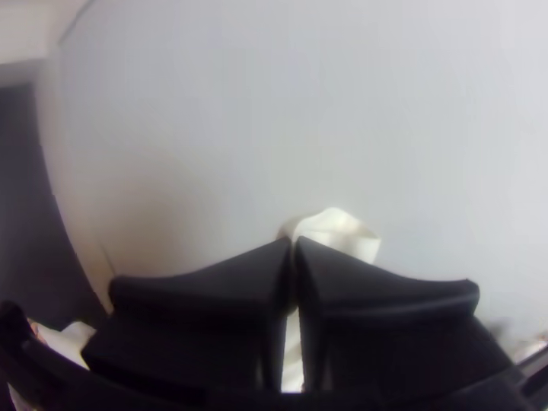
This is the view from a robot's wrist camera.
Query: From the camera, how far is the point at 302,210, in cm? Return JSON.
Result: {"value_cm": 53}
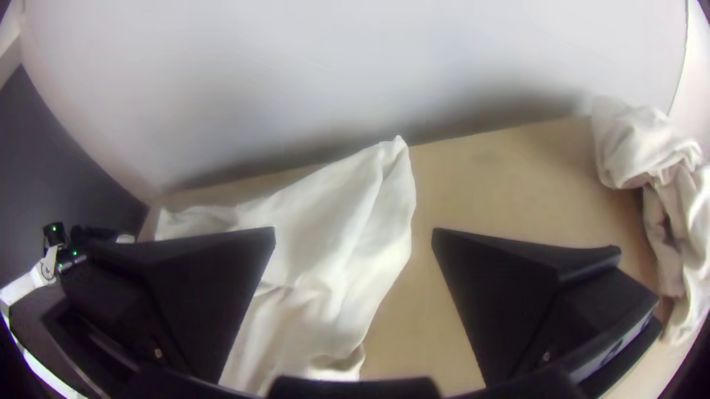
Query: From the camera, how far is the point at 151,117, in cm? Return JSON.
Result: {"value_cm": 52}
